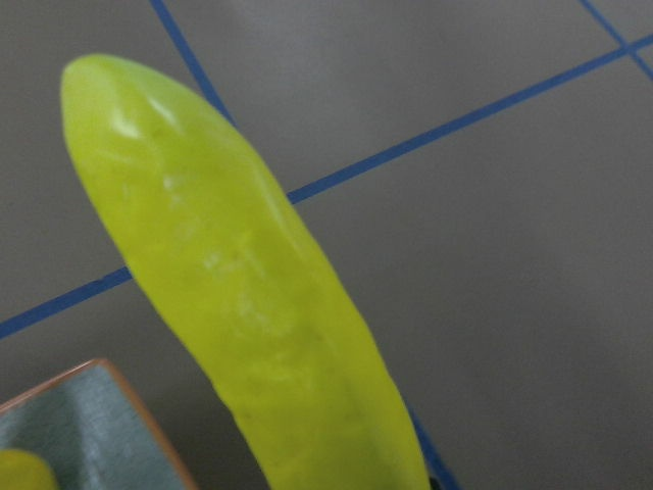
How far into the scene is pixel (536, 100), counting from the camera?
approximately 43.6 centimeters
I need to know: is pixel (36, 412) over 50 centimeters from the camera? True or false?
false
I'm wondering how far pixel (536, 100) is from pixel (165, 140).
approximately 40.2 centimeters
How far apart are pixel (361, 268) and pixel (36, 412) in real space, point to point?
approximately 22.0 centimeters
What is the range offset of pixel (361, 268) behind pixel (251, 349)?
approximately 21.7 centimeters
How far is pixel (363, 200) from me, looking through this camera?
approximately 37.5 centimeters
